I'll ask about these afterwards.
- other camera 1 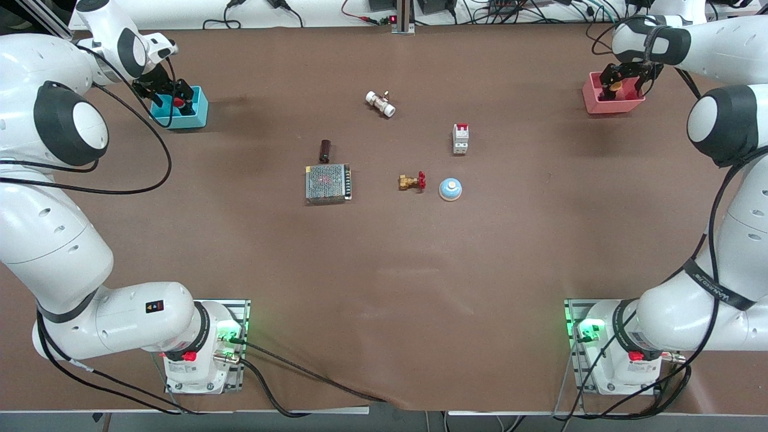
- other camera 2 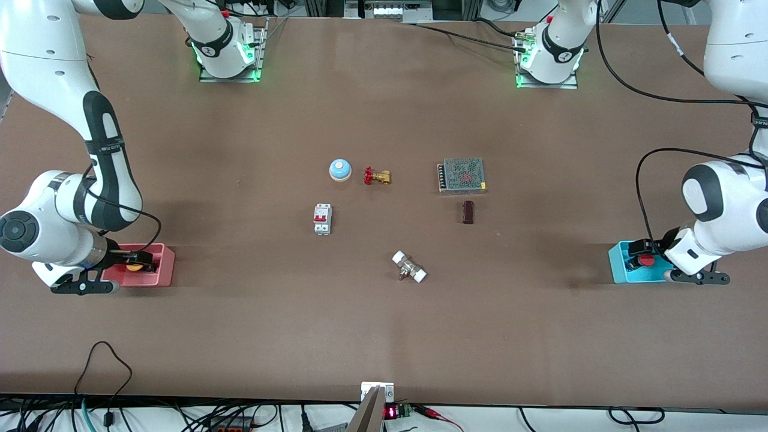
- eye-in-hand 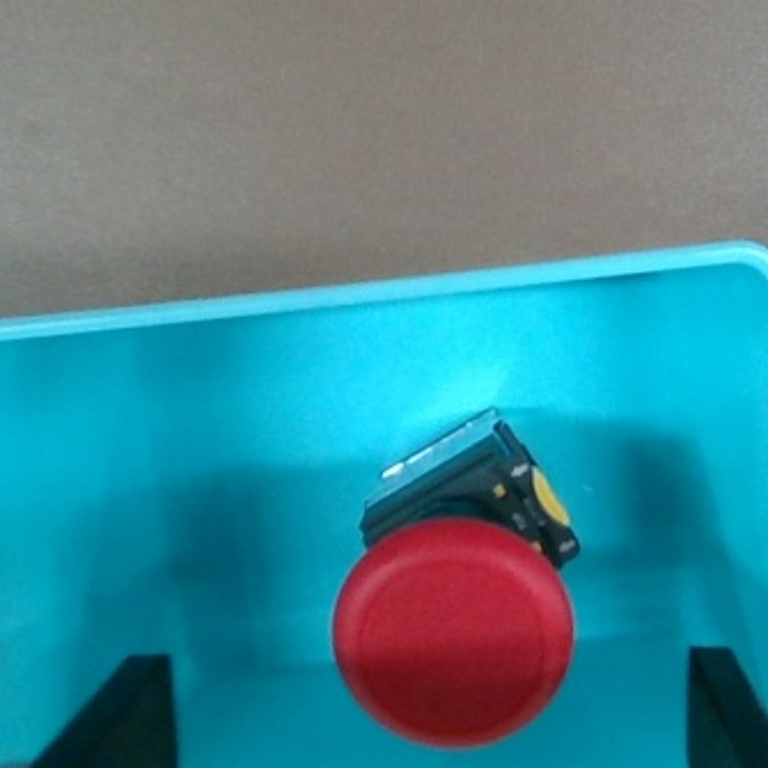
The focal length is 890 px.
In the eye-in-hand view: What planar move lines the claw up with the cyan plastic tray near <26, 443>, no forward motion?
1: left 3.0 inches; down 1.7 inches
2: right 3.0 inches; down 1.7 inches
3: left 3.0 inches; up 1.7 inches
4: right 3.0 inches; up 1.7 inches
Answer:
3
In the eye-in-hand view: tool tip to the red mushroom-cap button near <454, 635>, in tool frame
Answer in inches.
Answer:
right 0.2 inches; up 0.7 inches; back 0.9 inches
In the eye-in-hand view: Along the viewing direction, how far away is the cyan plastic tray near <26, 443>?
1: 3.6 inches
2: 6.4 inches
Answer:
2
